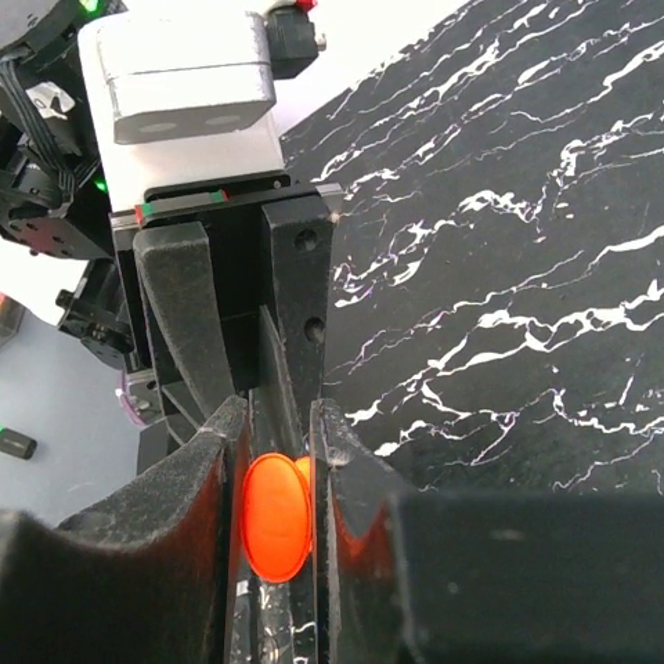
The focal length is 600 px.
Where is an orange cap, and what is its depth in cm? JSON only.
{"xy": [274, 512], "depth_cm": 12.3}
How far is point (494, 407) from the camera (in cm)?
36.7
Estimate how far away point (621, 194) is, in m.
0.381
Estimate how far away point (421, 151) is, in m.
0.516
